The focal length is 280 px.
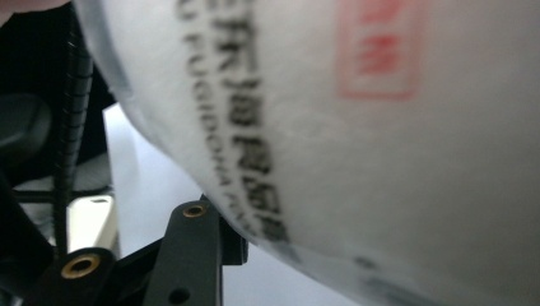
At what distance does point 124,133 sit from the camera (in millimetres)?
321

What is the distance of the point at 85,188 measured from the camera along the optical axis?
1257 mm

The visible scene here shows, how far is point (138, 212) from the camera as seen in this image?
0.242m

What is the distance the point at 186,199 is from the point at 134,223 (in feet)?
0.161

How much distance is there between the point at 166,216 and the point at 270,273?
104 millimetres

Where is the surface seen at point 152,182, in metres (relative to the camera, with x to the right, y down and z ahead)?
(-0.110, 0.028, 0.259)

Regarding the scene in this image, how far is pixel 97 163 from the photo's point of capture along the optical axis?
1.297 m

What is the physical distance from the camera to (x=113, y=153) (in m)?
0.302

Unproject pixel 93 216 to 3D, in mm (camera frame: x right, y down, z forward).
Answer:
(-679, 245, 1061)

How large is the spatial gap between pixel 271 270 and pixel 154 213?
0.382ft

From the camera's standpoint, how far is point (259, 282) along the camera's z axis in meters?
0.179

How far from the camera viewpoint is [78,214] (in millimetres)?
1072

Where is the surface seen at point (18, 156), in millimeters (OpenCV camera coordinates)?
(-180, 3, 197)

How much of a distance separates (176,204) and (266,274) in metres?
0.102

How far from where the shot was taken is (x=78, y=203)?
1.112 metres

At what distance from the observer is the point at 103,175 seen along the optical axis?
126.8 cm
